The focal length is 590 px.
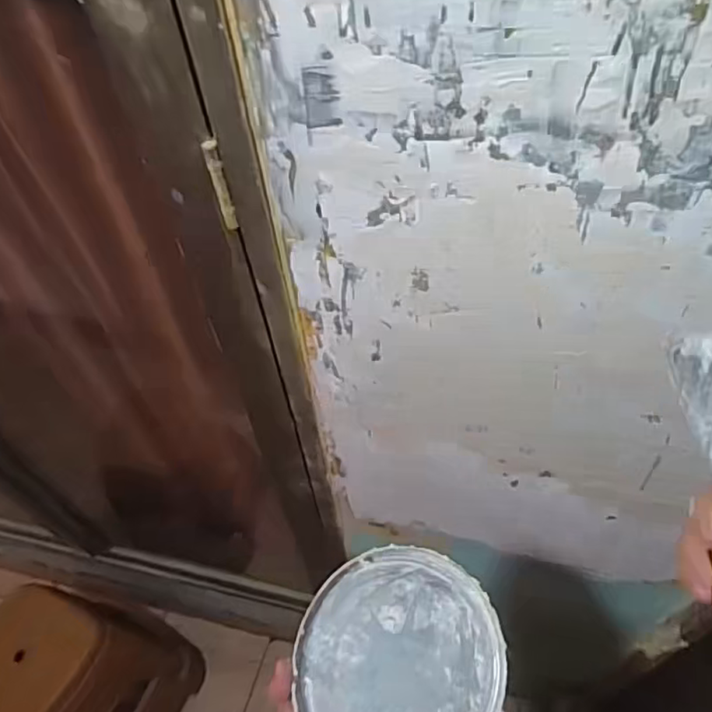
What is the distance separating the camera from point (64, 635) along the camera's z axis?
4.342ft

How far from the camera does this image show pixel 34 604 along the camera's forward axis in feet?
4.48

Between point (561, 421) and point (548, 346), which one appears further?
point (561, 421)

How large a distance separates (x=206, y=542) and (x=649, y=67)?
188.2cm

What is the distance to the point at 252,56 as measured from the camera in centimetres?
41.0

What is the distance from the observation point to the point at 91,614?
4.596 ft

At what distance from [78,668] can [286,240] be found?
120.9cm

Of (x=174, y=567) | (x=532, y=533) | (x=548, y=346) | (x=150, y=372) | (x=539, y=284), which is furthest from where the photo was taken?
(x=174, y=567)

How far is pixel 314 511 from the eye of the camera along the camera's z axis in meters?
1.05

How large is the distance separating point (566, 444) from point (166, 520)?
1472 millimetres

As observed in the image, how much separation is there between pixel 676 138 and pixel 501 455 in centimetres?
44.1

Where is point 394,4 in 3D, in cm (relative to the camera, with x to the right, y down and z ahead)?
(2.4, -21.1, 35.5)

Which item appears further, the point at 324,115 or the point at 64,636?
the point at 64,636

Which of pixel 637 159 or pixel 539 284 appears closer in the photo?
pixel 637 159

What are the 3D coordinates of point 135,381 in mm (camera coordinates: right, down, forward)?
(-543, 64, 1537)

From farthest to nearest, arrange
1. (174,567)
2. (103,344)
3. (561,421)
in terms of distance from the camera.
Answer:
1. (174,567)
2. (103,344)
3. (561,421)

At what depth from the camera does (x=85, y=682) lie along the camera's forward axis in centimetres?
138.0

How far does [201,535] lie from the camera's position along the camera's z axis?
1916mm

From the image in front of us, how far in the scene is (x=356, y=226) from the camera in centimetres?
49.6

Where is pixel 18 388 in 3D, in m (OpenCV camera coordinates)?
(-0.728, 0.071, 1.372)

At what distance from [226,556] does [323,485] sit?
3.880 ft

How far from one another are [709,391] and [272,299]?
0.42m

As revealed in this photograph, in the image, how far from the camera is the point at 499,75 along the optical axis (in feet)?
1.20
